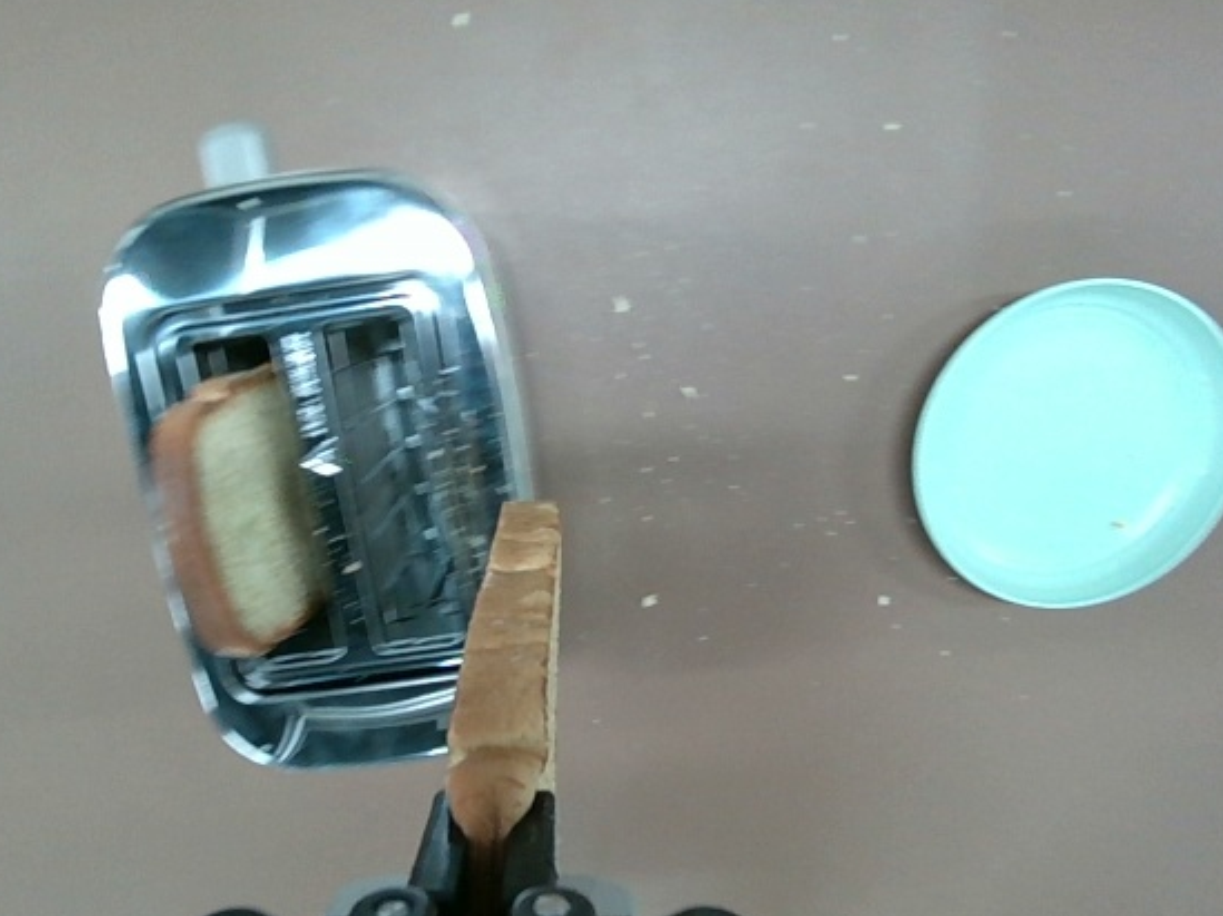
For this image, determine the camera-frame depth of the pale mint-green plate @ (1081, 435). 0.522 m
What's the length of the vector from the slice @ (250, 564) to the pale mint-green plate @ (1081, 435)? 0.485 m
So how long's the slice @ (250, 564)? 0.107 m
